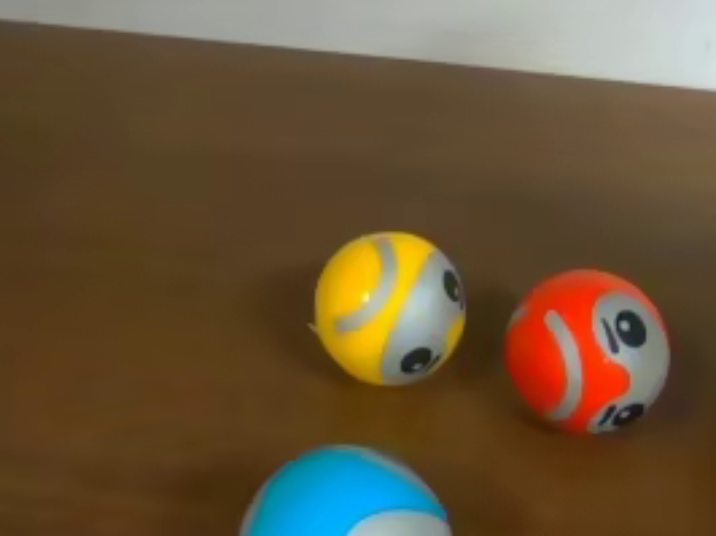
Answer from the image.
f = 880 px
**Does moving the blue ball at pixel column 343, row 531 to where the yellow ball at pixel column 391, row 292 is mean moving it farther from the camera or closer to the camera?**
farther

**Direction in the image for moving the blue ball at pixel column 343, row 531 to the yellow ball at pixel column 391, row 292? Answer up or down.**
up

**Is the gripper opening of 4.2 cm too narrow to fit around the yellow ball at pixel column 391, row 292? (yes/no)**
yes

